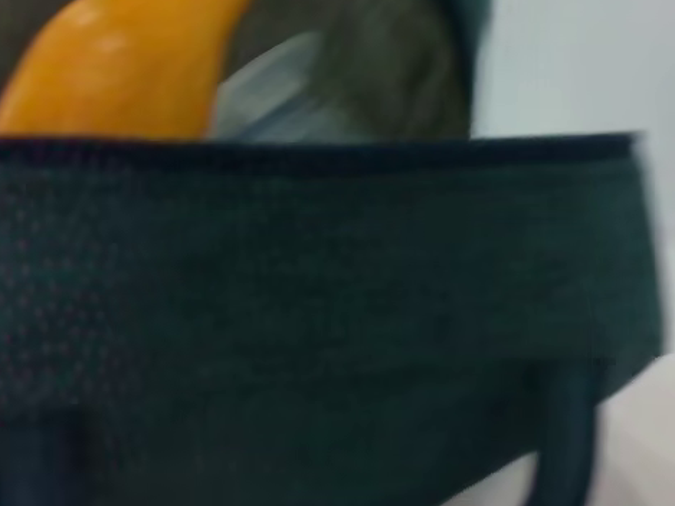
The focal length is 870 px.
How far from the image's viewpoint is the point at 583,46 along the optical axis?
1.813ft

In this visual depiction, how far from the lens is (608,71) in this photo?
54.1 cm

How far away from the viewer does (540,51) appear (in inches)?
23.10

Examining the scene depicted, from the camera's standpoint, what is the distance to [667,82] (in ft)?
1.655

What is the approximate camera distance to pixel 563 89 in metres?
0.579

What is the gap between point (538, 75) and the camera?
0.596 meters

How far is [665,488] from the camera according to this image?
34.3 cm

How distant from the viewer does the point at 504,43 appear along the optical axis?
2.019 ft

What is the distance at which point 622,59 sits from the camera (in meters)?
0.528
